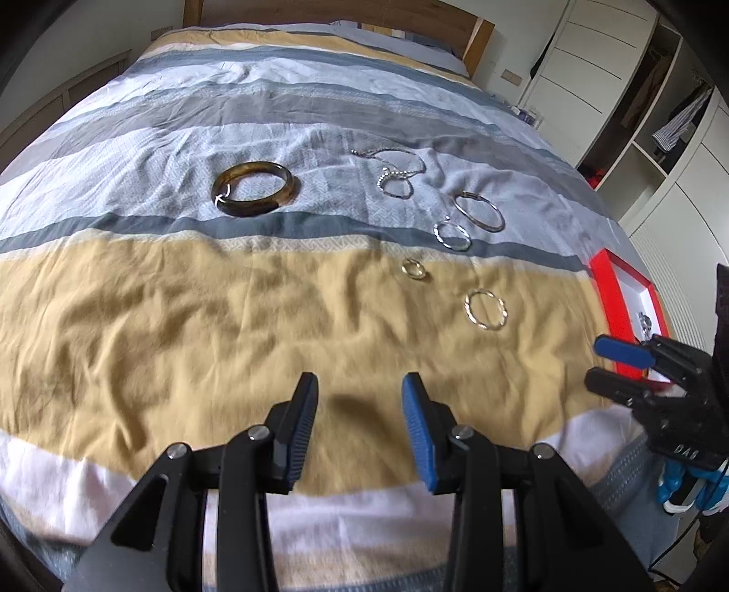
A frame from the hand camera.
Input: Looking at this photo, what's the depth of the spot at x=161, y=429 (centimeters)? Round it.
Output: It's roughly 11 cm from the lens.
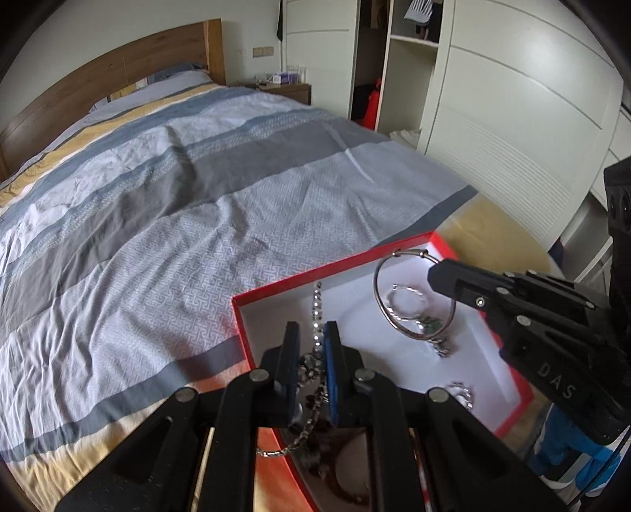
Input: Looking at this photo, what's the depth of the spot at x=330, y=249 (centimeters)? Round it.
Output: It's roughly 25 cm from the lens.
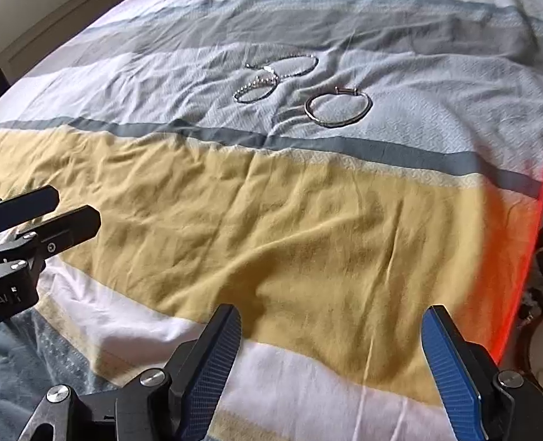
Input: Looking at this photo, what's the depth of the spot at x=231, y=111 (centimeters)? Round it.
Output: It's roughly 38 cm from the lens.
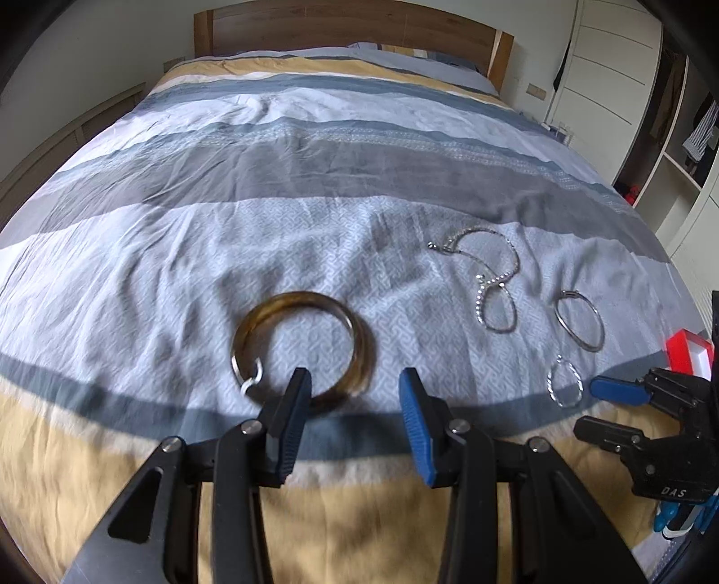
Input: Looking at this photo, what's the depth of the spot at x=354, y=437 (centimeters)? Round it.
Output: It's roughly 12 cm from the lens.
